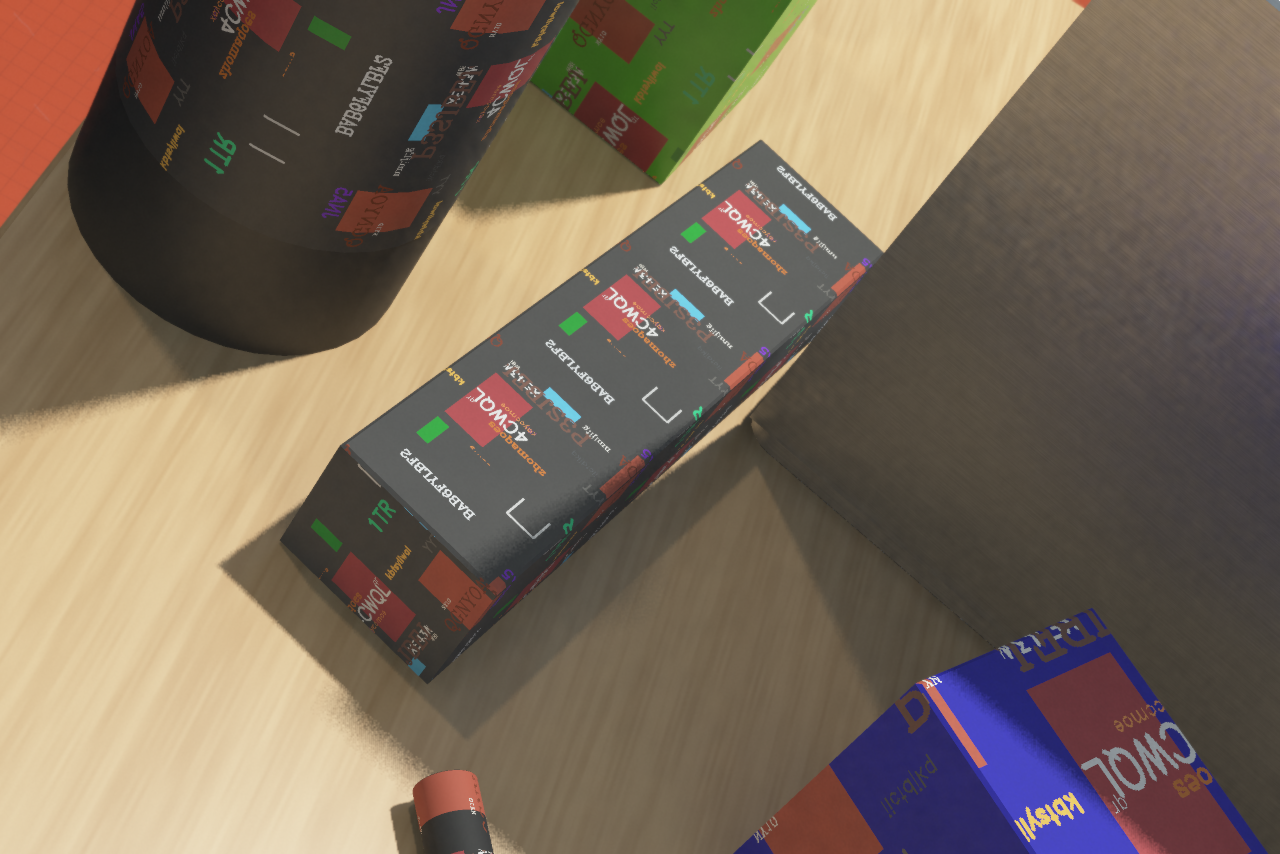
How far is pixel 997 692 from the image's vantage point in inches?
18.11

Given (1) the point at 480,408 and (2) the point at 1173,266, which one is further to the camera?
(1) the point at 480,408

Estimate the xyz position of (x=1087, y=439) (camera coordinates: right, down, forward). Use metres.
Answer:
(0.104, 0.003, 0.525)

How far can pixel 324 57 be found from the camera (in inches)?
18.68

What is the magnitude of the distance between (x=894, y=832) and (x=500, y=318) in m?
0.192

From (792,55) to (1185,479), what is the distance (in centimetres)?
26.3

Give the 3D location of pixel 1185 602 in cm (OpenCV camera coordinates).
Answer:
(13.1, 4.2, 54.3)

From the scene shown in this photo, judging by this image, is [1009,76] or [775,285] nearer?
[775,285]

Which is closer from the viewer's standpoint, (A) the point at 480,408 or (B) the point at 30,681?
(B) the point at 30,681

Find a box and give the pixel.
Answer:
(574, 409)

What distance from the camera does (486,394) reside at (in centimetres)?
51.7

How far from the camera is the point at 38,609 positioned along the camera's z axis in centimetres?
47.4

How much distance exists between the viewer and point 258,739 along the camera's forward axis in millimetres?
481

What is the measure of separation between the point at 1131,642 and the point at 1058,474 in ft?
0.183

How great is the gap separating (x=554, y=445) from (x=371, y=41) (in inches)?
4.08

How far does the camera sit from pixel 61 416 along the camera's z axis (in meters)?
0.507

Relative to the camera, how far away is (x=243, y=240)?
1.690ft

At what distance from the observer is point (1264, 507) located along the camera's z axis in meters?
0.503
